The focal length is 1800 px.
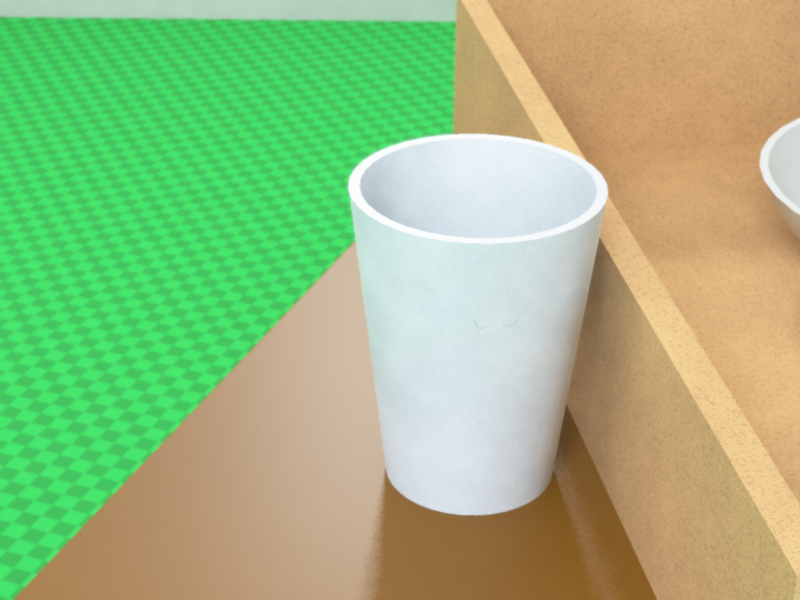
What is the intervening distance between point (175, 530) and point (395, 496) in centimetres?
6.8

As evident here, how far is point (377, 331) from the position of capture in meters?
0.529

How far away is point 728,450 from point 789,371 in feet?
0.602

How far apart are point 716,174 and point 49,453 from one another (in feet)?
4.057

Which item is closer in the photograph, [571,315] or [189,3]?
[571,315]

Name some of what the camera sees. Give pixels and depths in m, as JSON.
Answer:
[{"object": "cup", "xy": [474, 310], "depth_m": 0.504}]

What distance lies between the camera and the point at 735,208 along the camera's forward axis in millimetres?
733

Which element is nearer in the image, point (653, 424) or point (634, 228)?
point (653, 424)

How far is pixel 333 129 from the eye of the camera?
263.3 cm

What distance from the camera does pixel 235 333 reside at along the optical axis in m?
2.099

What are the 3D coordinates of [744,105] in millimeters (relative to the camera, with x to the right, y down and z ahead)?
(149, -84, 781)

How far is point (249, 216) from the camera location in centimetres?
237.4

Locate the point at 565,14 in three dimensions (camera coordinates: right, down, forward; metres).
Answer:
(0.069, -0.119, 0.748)

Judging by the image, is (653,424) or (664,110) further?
(664,110)

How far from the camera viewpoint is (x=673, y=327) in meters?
0.498

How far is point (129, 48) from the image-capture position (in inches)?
114.93

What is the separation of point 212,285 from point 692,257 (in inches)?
60.93

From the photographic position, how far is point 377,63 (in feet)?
9.414
